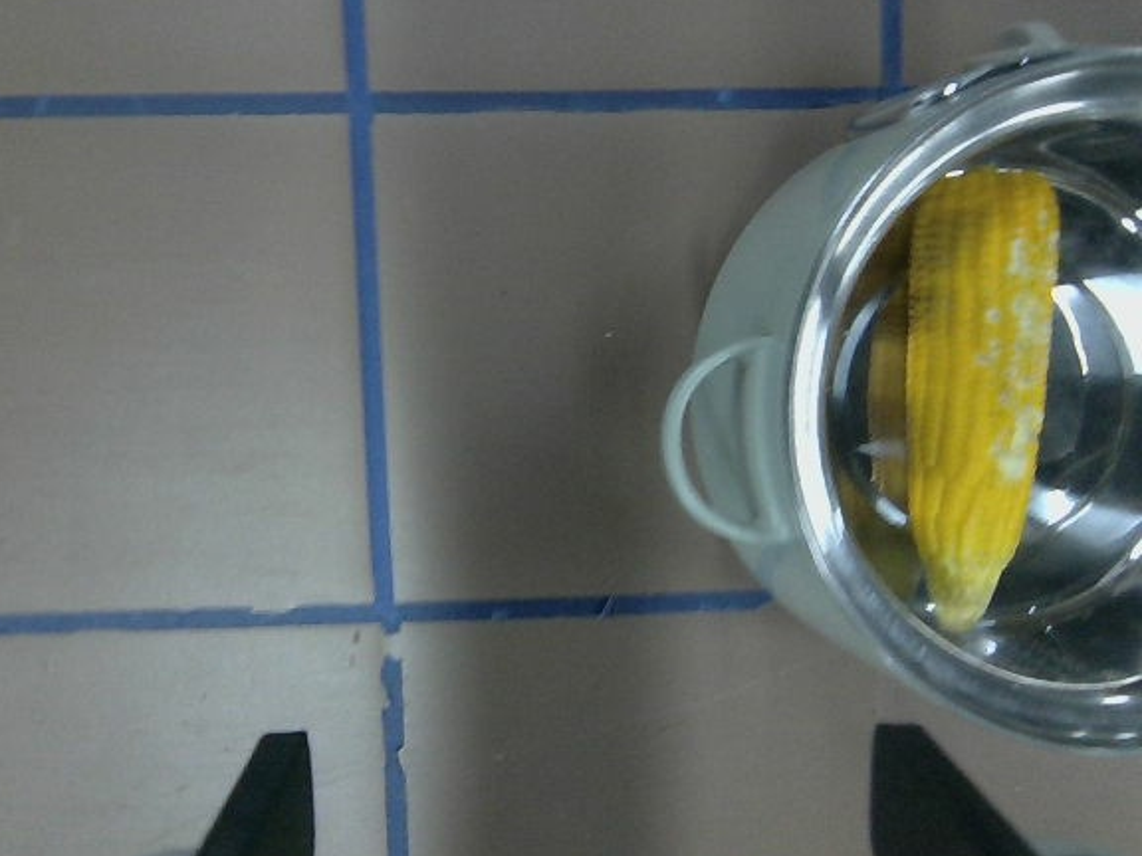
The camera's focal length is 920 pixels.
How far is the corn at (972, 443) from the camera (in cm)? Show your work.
Actual span ≈ 18.2 cm
Edges: (962, 631), (989, 169)
Span in the image = √((989 − 962)² + (631 − 169)²) = 463 px
Depth = focal length × actual span ÷ span in the image = 920 × 18.2 ÷ 463 = 36.2 cm
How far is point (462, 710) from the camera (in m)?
0.436
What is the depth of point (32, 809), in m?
0.429
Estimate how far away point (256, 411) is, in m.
0.421
